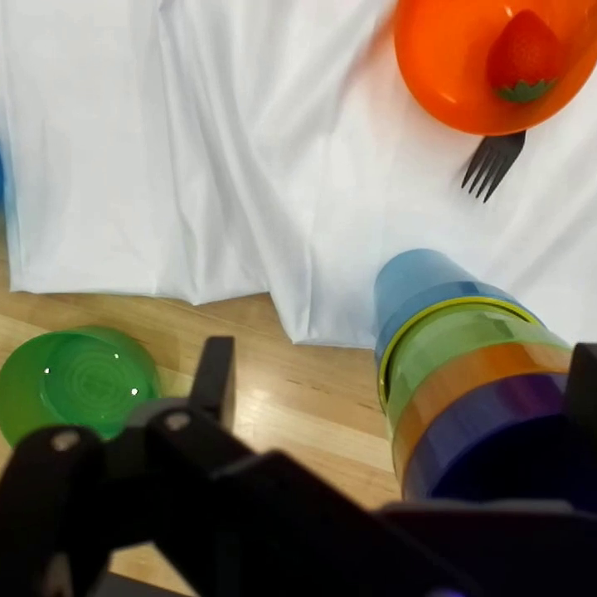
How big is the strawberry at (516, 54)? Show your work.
Actual size ≈ 4.3 cm
Opposite edges: (498, 36), (550, 88)
Size in the image = √((550 − 498)² + (88 − 36)²) = 74 px
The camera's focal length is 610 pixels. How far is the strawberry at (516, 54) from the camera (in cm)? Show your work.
Depth = focal length × actual size ÷ size in the image = 610 × 4.3 ÷ 74 = 35.4 cm
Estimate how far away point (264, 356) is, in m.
0.460
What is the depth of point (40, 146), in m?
0.419
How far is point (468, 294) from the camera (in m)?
0.289
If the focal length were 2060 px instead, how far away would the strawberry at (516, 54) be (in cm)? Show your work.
Depth = focal length × actual size ÷ size in the image = 2060 × 4.3 ÷ 74 = 119.7 cm
